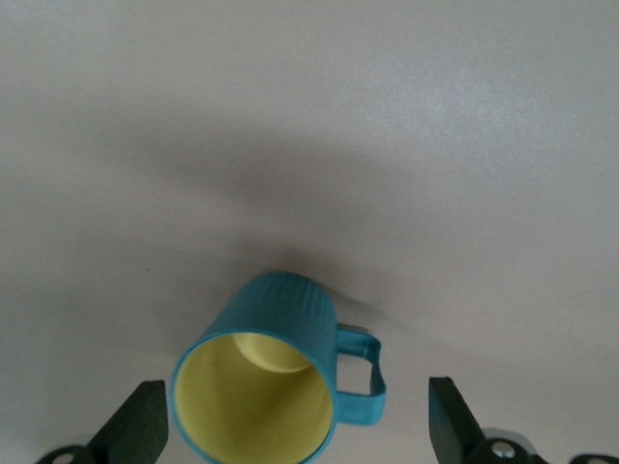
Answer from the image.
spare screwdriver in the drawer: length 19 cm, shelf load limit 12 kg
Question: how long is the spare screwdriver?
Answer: The spare screwdriver is 19 cm long.

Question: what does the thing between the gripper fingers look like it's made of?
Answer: It looks like glazed ceramic, though it could be plastic.

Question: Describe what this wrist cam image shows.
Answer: A blue mug with a yellow inside lies on its side on a plain light grey surface, with two dark gripper fingers at the bottom edge.

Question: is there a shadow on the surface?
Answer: Yes, there is.

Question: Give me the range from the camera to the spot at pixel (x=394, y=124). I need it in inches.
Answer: ~10.6 inches.

